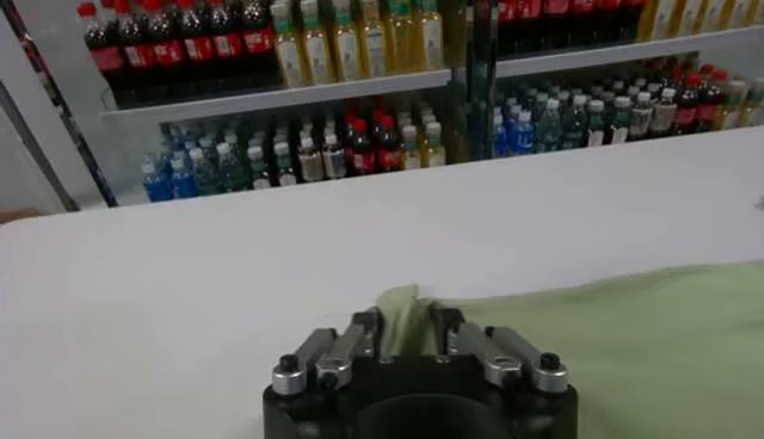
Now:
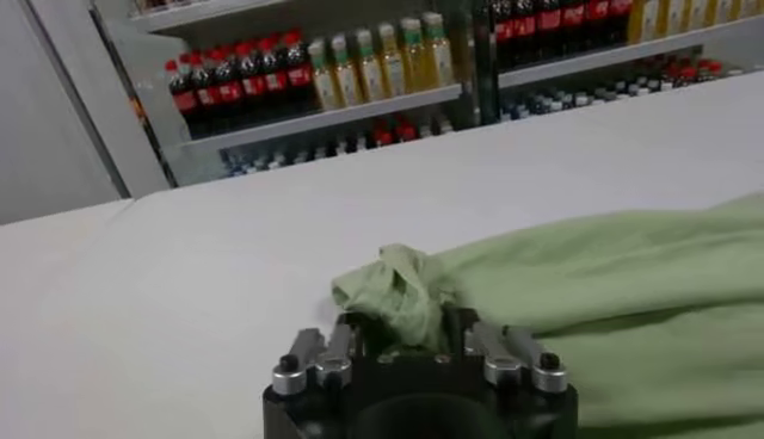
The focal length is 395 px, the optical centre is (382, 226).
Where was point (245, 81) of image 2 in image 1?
[187, 41]
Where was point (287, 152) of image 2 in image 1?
[240, 129]
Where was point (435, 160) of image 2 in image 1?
[455, 225]
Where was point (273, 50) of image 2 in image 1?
[226, 5]
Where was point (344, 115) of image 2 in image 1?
[311, 94]
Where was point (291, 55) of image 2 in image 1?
[248, 14]
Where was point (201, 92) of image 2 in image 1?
[129, 50]
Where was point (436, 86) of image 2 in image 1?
[422, 69]
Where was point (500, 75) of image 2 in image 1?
[497, 64]
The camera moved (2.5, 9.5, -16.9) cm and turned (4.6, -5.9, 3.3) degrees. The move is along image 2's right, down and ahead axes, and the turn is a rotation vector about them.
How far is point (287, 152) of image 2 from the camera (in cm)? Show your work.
Same point in image 1: (240, 129)
Lens distortion: small
Without the rotation = (240, 129) rotated by (-4.6, 5.9, -3.3) degrees = (282, 171)
Disparity in y = 171 − 152 = 19 px
Pixels from centre = 171 − 226 = -55 px
Depth = (focal length × move down − pixels from centre × move ahead) ÷ disparity = (395 × 9.5 − (-55) × (-16.9)) ÷ 19 = (3752.5 − 929.5) ÷ 19 = 2823 ÷ 19 = 148.6 cm
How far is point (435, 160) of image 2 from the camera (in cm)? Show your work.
Same point in image 1: (455, 225)
Lens distortion: small
Without the rotation = (455, 225) rotated by (-4.6, 5.9, -3.3) degrees = (499, 252)
Disparity in y = 252 − 160 = 92 px
Pixels from centre = 252 − 226 = 26 px
Depth = (focal length × move down − pixels from centre × move ahead) ÷ disparity = (395 × 9.5 − 26 × (-16.9)) ÷ 92 = (3752.5 − (-439.4)) ÷ 92 = 4191.9 ÷ 92 = 45.6 cm
